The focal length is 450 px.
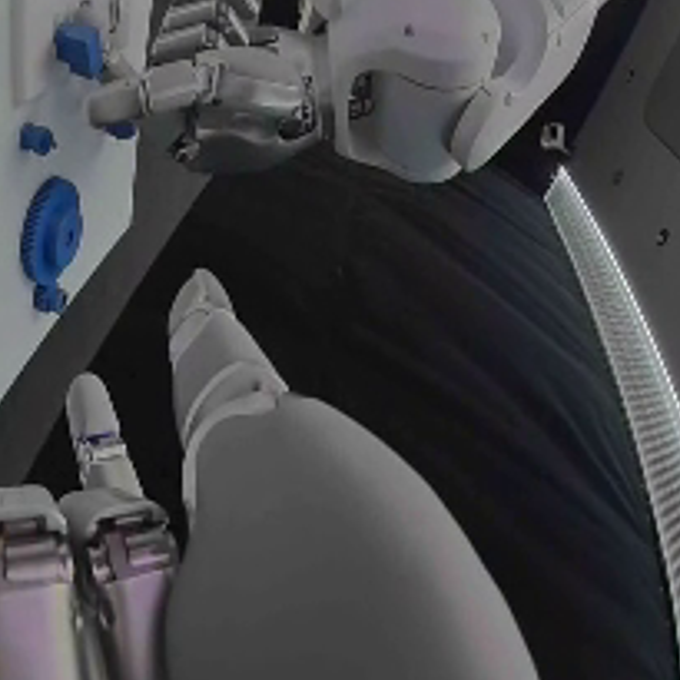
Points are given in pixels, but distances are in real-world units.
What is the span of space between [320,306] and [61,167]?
2.904 ft

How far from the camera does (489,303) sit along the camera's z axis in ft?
5.177

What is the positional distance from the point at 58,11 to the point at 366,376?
0.908m

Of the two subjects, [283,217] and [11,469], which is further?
[283,217]

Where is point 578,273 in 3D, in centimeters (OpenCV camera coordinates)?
(141.7, -35.0, 252.8)

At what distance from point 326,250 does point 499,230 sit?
3.960 ft

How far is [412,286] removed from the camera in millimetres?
1387

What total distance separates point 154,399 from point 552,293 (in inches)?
72.46

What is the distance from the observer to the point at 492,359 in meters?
1.353

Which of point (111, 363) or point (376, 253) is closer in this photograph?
point (111, 363)

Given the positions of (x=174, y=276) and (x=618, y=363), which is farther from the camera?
(x=618, y=363)

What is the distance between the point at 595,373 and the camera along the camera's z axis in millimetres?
1730

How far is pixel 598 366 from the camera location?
1.796 metres

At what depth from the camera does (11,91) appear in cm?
17.2

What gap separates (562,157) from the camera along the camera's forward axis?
3.188 metres

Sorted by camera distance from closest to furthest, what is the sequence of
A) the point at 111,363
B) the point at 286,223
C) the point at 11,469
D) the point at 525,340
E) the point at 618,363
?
the point at 11,469 < the point at 111,363 < the point at 286,223 < the point at 525,340 < the point at 618,363

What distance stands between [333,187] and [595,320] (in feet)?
4.849

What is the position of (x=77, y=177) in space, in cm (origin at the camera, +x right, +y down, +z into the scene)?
(-17.5, -9.8, 26.9)

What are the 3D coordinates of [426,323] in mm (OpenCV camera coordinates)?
(247, -41, 1292)

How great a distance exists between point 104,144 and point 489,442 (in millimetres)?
1037

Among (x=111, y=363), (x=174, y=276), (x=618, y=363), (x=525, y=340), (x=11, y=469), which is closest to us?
(x=11, y=469)

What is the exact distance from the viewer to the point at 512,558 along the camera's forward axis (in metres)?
0.930

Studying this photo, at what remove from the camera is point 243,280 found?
3.474ft
